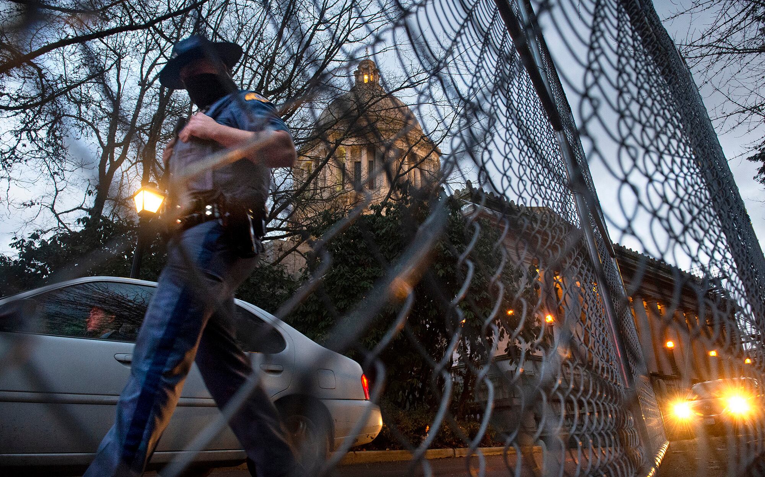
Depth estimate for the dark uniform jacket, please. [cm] ~270 cm
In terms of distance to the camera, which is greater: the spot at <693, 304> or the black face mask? the black face mask
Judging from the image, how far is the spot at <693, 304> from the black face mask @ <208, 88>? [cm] ~222 cm
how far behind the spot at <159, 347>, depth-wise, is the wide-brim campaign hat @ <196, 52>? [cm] ~38 cm
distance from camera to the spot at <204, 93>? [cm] ~296 cm
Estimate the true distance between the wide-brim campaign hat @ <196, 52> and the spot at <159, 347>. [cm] ~130 cm
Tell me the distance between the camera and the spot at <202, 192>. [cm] ~263 cm
